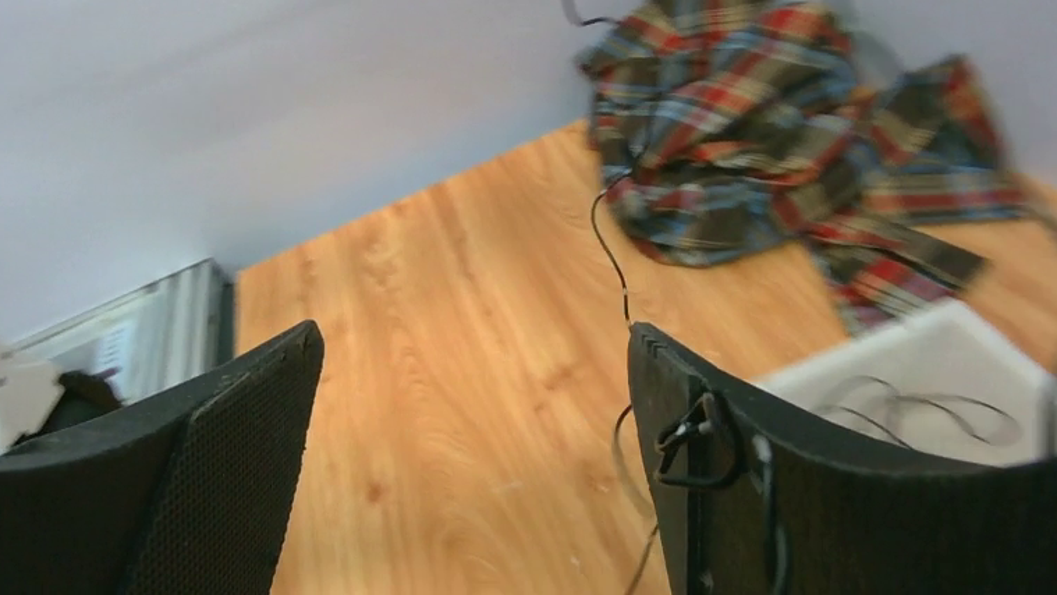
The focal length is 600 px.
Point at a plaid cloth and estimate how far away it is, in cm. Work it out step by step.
Pixel: (769, 156)
Opposite edges: (588, 76), (973, 219)
Size in the image = √((973 - 588)² + (219 - 76)²) = 411 px
Real size ≈ 39.1 cm
Depth = focal length × real size / size in the image = 600 × 39.1 / 411 = 57.1 cm
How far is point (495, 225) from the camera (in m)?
0.633
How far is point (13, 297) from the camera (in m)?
0.686
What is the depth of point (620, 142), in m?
0.616
